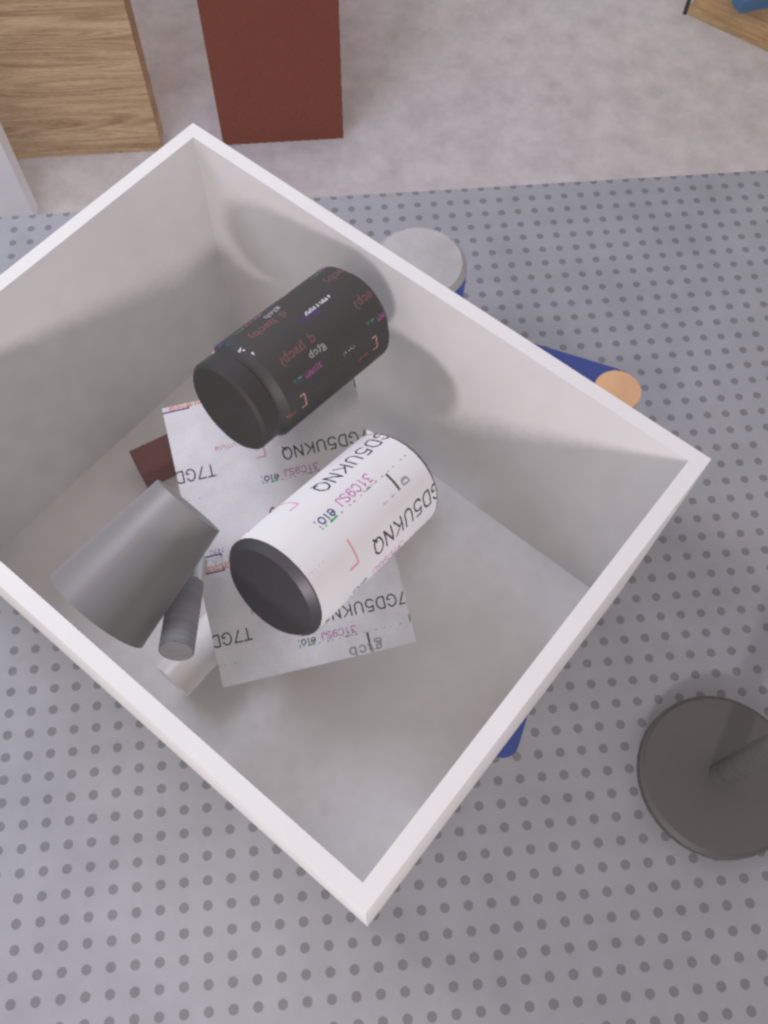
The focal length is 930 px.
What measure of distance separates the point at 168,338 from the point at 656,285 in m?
0.437

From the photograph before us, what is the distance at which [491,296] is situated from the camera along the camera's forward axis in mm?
838

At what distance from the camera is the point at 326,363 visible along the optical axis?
55.1cm

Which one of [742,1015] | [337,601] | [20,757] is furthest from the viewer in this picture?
[20,757]

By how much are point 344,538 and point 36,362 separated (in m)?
0.269

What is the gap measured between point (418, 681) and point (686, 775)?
197 mm

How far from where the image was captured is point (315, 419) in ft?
2.005

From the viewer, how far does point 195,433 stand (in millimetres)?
608

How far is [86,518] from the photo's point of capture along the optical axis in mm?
736

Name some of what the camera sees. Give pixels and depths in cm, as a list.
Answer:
- block (154, 460): 73.1 cm
- cup (136, 564): 52.4 cm

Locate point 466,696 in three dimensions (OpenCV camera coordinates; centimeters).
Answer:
(6.0, 13.4, 67.8)

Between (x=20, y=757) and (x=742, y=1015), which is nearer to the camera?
(x=742, y=1015)

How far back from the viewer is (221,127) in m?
2.054

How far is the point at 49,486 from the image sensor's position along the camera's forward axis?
2.377ft

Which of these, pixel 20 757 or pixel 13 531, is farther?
pixel 13 531

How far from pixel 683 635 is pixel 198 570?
0.368 metres

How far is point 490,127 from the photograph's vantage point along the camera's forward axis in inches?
84.14

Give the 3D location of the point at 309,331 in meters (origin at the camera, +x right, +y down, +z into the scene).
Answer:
(-0.044, -0.106, 0.545)
